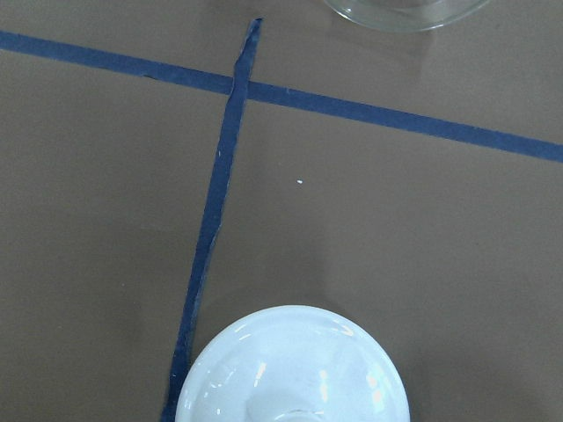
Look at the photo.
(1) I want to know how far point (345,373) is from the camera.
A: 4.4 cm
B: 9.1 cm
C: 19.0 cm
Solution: C: 19.0 cm
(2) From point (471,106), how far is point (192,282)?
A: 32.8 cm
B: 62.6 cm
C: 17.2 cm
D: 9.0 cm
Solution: C: 17.2 cm
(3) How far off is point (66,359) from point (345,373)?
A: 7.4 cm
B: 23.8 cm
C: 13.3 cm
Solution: C: 13.3 cm
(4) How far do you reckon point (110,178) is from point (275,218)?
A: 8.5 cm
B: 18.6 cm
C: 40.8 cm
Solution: A: 8.5 cm
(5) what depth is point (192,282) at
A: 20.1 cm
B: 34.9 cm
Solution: A: 20.1 cm
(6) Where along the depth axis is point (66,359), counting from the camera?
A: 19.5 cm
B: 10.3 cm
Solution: A: 19.5 cm
